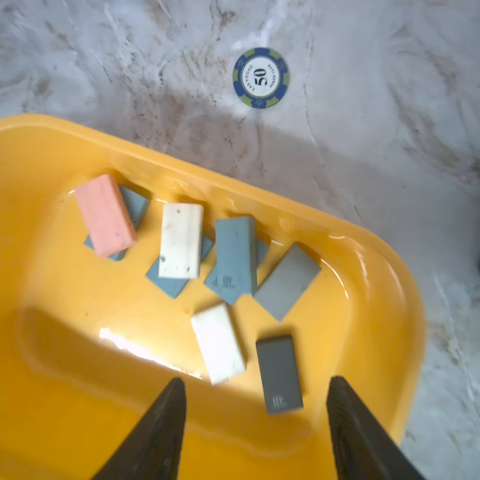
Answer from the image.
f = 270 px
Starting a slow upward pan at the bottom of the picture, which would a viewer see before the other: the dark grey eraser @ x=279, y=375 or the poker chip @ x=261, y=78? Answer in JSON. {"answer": "the dark grey eraser"}
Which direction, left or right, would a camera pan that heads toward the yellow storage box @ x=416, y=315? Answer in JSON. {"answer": "right"}
